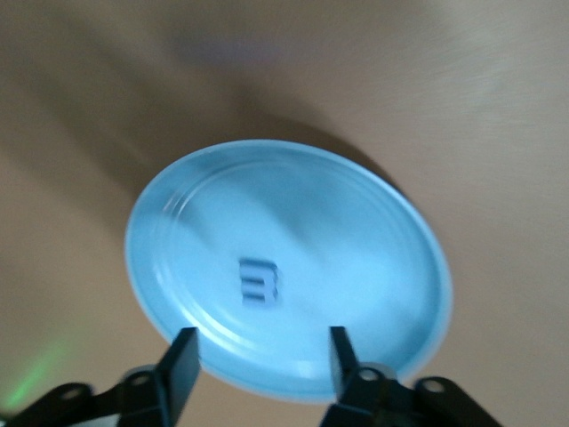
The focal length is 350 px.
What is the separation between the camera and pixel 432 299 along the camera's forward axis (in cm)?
19.5

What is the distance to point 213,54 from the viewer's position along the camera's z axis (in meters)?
0.172

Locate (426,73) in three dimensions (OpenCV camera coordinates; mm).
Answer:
(64, -65, 157)

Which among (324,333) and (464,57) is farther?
(324,333)

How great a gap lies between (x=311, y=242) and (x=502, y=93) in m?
0.122

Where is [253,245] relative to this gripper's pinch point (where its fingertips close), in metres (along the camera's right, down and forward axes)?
(-0.010, -0.040, 0.054)

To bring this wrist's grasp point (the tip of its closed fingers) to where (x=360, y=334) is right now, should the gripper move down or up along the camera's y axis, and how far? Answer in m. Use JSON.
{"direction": "down", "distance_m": 0.021}

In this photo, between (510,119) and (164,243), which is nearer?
(510,119)

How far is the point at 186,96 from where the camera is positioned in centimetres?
18.6

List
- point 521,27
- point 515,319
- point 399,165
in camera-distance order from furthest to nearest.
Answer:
1. point 515,319
2. point 399,165
3. point 521,27

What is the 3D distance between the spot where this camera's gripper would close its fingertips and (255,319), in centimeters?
8.8

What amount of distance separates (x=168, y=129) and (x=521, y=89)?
0.587ft

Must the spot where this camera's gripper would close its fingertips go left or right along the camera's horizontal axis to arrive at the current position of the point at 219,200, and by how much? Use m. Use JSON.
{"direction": "left", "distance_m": 0.029}

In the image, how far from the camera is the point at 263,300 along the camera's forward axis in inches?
9.24

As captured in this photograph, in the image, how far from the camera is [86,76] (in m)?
0.192

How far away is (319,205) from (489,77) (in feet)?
0.329

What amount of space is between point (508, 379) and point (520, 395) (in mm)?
19

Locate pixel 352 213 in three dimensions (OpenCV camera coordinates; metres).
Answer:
(0.037, -0.001, 0.192)

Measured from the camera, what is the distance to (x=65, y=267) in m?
0.275

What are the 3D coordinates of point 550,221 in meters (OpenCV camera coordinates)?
(0.138, 0.003, 0.178)

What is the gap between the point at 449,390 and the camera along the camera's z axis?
0.102 meters

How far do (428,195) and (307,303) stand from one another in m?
0.106

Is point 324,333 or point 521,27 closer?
point 521,27

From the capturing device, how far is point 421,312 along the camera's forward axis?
0.206m

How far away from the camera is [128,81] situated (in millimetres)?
188

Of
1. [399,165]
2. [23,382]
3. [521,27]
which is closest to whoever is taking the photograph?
[521,27]

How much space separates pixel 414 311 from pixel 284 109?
0.466 feet
